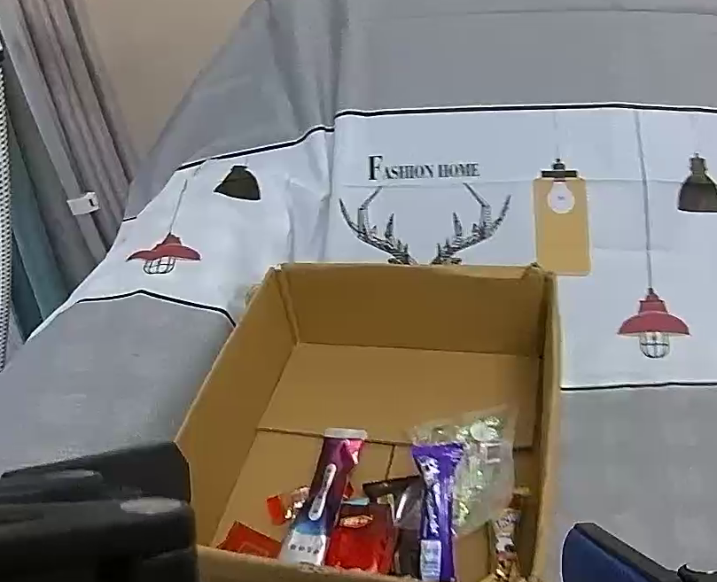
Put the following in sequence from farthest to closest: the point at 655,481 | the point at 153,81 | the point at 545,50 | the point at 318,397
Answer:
1. the point at 153,81
2. the point at 545,50
3. the point at 318,397
4. the point at 655,481

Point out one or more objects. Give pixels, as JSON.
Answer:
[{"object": "clear crinkled bag", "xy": [477, 465]}]

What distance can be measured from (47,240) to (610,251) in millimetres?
856

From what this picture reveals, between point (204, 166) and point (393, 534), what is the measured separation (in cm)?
54.9

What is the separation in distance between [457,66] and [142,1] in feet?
2.07

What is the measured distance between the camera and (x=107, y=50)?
3.709ft

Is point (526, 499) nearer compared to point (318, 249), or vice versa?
point (526, 499)

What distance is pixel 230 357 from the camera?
581 millimetres

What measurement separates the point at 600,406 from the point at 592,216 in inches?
8.44

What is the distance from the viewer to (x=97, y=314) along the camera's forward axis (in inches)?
23.03

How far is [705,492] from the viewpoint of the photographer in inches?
20.05

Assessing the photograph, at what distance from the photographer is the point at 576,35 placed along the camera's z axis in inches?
28.44

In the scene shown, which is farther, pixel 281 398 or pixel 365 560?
pixel 281 398

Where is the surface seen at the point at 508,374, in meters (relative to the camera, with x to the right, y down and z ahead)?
(0.147, 0.080, 0.637)

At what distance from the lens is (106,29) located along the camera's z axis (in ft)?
3.62

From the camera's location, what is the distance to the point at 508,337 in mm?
649

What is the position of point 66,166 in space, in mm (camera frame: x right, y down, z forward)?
(-450, -202, 950)

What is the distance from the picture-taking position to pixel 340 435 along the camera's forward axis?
573mm
